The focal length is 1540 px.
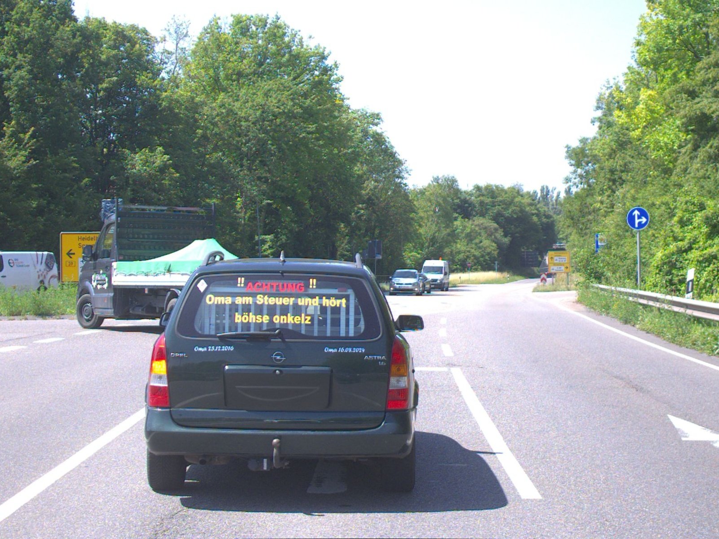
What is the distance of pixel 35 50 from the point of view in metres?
63.6

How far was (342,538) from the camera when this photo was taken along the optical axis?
8.22 metres

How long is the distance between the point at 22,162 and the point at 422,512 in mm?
52537

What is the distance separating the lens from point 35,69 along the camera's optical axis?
62038 mm

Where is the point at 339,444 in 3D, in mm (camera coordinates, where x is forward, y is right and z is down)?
(8641, -110, 973)

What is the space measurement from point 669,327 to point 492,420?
17.1 metres

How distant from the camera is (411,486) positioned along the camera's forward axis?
9.24m

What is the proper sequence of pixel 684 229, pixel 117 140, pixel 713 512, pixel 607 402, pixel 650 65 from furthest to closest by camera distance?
pixel 117 140 → pixel 650 65 → pixel 684 229 → pixel 607 402 → pixel 713 512

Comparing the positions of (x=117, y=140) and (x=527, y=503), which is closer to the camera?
(x=527, y=503)

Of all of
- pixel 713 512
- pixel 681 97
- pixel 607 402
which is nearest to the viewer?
pixel 713 512

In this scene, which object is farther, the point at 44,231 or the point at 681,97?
the point at 44,231

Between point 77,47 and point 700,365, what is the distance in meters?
46.8

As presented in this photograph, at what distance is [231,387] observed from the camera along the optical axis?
344 inches

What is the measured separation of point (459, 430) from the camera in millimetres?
13164

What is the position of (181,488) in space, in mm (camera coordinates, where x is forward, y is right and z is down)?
(9204, -1061, 1300)

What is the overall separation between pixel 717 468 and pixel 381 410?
3.25 metres

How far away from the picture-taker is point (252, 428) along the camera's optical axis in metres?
8.68

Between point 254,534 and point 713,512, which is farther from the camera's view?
point 713,512

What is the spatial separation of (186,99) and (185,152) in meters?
2.92

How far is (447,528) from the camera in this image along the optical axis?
8.46 meters

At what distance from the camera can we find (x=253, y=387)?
881cm

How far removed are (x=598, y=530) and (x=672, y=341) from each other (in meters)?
19.4

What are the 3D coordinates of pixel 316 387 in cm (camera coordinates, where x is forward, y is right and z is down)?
(870, -24, 66)
